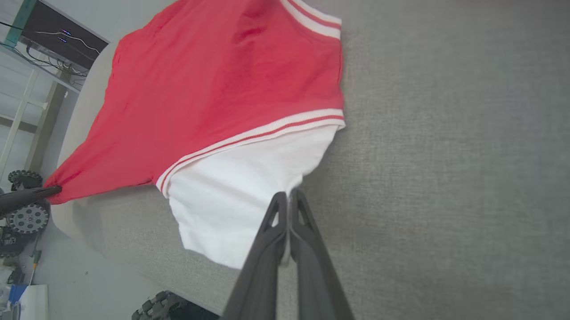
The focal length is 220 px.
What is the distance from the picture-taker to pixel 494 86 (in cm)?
11.9

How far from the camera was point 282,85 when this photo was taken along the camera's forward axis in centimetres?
18.3

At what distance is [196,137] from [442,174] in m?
0.192

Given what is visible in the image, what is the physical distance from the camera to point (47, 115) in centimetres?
158.9

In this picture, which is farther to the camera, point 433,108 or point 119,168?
point 119,168

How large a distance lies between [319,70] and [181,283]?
0.237m

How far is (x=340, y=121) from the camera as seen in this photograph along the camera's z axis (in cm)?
15.4

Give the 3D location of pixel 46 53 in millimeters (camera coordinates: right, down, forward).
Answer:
(-1349, -597, 1164)

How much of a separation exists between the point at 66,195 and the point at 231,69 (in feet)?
1.024

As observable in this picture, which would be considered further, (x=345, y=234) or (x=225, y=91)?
(x=225, y=91)

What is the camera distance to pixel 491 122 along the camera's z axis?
0.383 feet

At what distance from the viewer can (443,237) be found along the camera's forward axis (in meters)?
0.119

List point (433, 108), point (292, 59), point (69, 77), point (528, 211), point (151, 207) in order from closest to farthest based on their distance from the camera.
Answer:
point (528, 211) → point (433, 108) → point (292, 59) → point (151, 207) → point (69, 77)

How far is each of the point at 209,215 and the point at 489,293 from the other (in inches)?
6.72

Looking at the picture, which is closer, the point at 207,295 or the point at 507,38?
the point at 507,38

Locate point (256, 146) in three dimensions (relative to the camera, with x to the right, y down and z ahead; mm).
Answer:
(-21, -9, 166)

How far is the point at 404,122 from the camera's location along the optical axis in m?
0.138

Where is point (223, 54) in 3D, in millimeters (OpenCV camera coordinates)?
(-59, -101, 209)

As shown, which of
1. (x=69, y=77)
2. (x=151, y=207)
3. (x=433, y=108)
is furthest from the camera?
(x=69, y=77)

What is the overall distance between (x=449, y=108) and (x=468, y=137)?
0.77 inches

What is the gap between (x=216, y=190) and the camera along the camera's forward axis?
15.6 cm

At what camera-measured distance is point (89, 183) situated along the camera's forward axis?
285 millimetres
